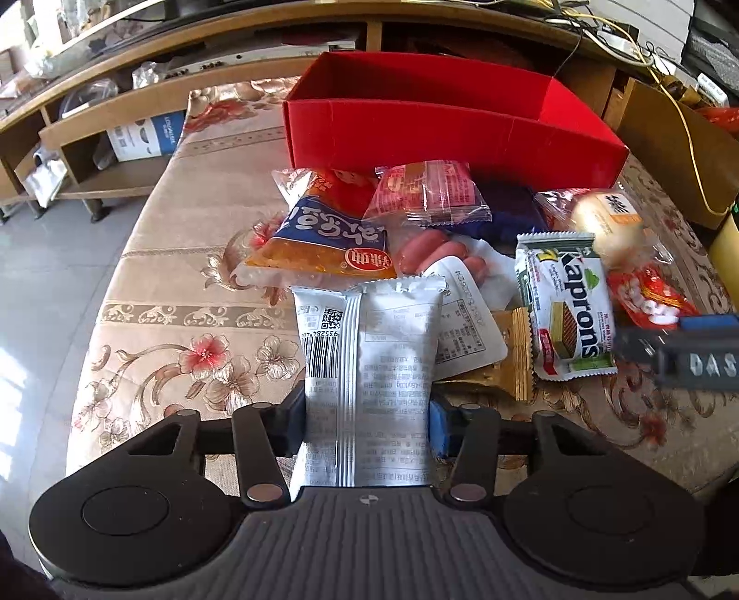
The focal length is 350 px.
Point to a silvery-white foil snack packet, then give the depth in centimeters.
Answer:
[370,383], 12.8 centimeters

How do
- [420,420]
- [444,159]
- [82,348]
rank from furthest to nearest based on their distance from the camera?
1. [82,348]
2. [444,159]
3. [420,420]

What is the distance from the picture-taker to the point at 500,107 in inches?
13.94

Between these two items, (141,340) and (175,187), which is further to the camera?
(175,187)

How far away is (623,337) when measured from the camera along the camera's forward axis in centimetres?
15.6

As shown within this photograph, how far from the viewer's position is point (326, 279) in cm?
18.5

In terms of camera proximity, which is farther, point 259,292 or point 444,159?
point 444,159

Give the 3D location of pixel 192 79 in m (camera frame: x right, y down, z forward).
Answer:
(-0.257, -0.339, 0.371)

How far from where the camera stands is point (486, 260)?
208 mm

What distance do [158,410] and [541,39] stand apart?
614 mm

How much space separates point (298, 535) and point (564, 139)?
29.0cm

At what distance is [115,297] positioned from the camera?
19.4 cm

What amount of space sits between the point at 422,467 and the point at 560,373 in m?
0.098

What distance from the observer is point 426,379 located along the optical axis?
5.08 inches

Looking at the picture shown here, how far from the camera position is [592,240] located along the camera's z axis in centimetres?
18.0

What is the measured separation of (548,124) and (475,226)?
0.362 ft

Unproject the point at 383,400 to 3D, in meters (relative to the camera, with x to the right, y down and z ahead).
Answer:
(0.005, 0.033, 0.126)

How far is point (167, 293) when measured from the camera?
0.644 ft
